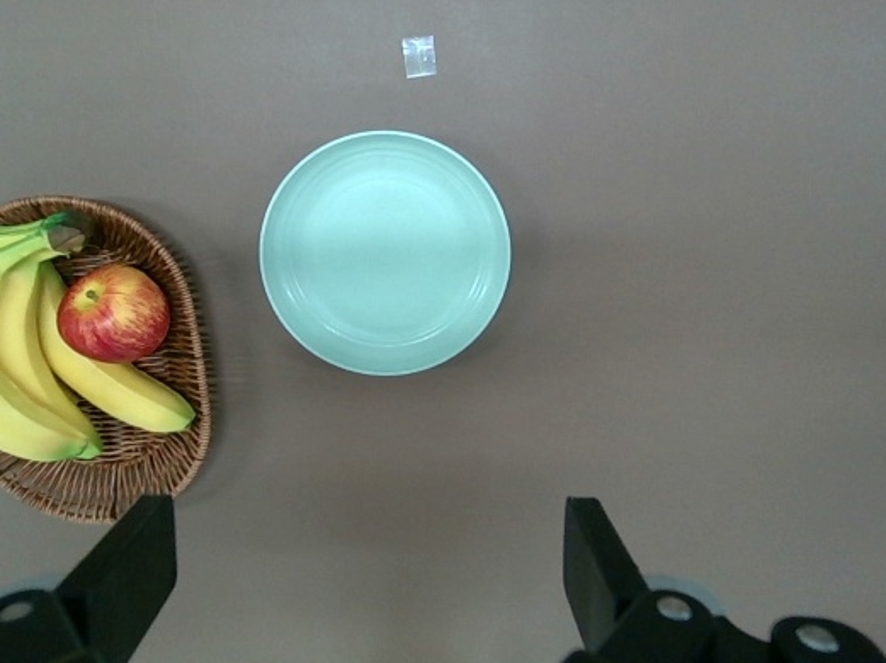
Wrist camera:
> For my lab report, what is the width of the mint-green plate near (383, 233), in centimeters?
It measures about 19.7 cm.
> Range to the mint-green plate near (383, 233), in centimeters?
Roughly 53.7 cm.
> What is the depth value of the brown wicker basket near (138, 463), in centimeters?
Looks like 57.0 cm.
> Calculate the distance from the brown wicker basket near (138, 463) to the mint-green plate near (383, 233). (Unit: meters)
Straight line: 0.294 m.
